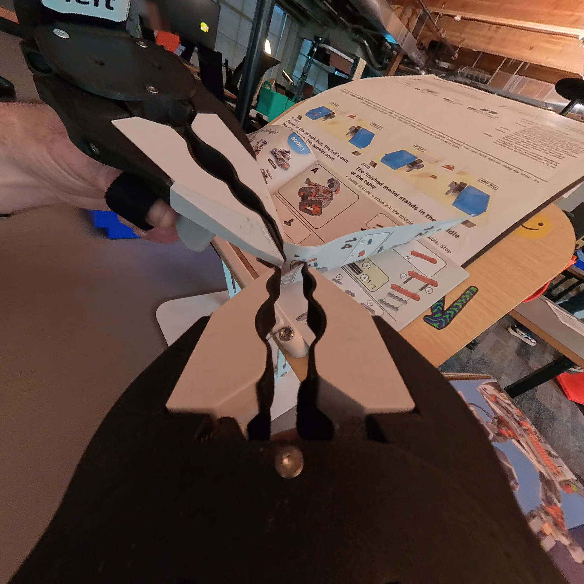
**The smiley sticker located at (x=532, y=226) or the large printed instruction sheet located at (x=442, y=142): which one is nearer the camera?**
the smiley sticker

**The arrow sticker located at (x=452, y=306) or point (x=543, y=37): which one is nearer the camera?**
the arrow sticker located at (x=452, y=306)

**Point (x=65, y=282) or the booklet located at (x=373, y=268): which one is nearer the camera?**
the booklet located at (x=373, y=268)

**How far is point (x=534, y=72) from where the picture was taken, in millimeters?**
4361 millimeters

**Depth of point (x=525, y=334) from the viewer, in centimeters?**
283.7 centimeters

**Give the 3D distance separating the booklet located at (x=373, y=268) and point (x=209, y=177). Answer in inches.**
5.3 inches

